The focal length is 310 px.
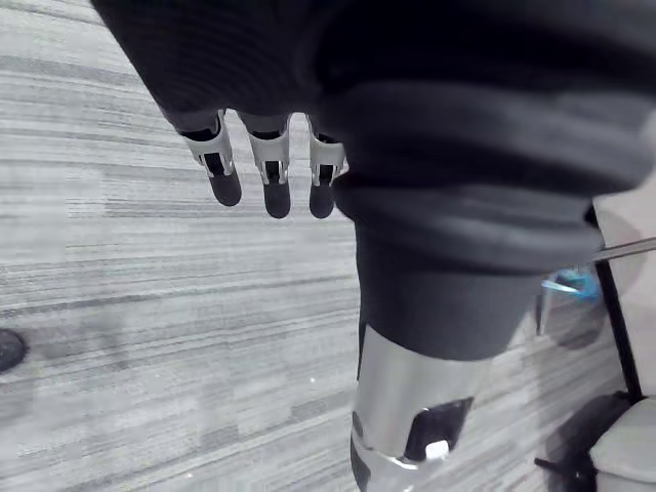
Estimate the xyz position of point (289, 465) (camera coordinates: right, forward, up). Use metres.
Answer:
(-0.083, 0.560, -0.378)

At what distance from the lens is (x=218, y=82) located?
7.5cm

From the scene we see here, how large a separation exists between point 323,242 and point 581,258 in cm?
61.0

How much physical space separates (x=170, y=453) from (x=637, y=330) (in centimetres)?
169.2

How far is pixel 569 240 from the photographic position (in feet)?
0.206

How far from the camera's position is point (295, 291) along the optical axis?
2.041 feet

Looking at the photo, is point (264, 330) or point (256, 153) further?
point (264, 330)

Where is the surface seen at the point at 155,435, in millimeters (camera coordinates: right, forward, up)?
(-274, 472, -272)

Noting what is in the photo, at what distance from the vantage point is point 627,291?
1.285 m

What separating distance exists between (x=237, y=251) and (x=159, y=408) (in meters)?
0.278

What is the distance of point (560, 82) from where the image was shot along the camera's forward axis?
1.74 inches

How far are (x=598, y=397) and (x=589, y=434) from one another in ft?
0.477

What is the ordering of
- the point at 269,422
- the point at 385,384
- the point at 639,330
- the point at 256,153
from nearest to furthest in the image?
the point at 385,384, the point at 256,153, the point at 269,422, the point at 639,330

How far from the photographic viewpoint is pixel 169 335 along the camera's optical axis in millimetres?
505

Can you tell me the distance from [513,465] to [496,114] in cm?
110.9

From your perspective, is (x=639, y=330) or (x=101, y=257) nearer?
(x=101, y=257)

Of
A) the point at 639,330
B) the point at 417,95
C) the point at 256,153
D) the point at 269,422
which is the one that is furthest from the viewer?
the point at 639,330

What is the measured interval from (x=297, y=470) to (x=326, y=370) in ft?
0.584

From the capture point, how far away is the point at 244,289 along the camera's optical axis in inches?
22.63

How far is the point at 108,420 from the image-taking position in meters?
0.449

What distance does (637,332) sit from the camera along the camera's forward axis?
1267 mm

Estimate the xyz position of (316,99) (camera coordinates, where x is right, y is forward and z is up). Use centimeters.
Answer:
(-0.4, 6.5, 3.3)

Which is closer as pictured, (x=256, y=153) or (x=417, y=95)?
(x=417, y=95)
